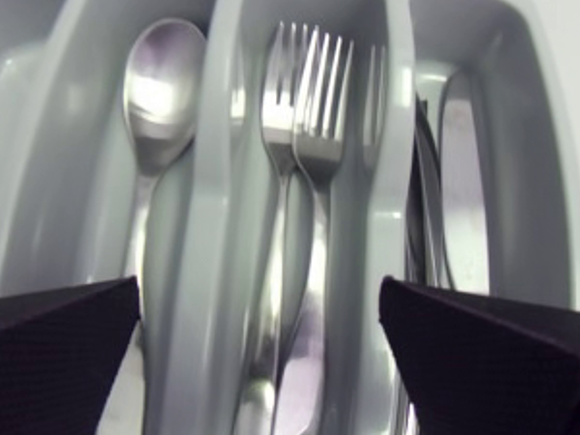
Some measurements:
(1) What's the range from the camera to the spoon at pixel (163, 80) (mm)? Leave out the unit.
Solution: 175
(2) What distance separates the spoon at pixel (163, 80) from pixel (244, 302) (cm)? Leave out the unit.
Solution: 9.8
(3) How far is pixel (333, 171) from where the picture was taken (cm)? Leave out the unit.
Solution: 18.4
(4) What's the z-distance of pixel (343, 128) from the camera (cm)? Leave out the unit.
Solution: 18.7
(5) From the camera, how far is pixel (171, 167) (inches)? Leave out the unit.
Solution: 7.2
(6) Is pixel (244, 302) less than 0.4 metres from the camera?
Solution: yes
